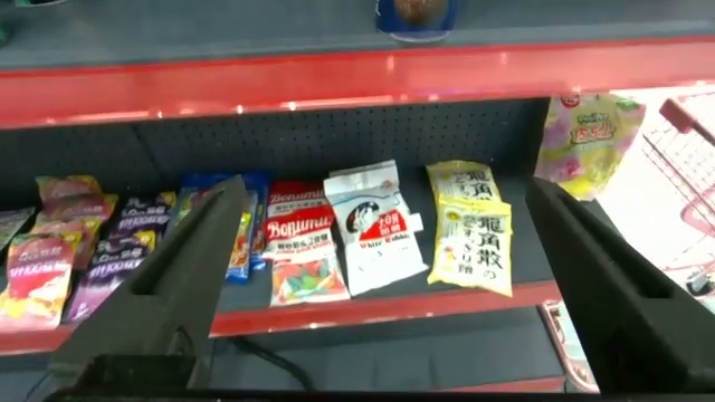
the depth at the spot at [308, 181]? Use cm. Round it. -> 76 centimeters.
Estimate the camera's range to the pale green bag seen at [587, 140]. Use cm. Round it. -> 67 centimeters.
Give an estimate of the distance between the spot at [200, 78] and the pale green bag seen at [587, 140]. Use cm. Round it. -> 67 centimeters.
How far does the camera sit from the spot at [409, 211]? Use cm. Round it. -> 71 centimeters.
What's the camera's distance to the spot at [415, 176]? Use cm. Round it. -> 77 centimeters.
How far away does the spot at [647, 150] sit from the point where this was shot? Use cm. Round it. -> 71 centimeters.
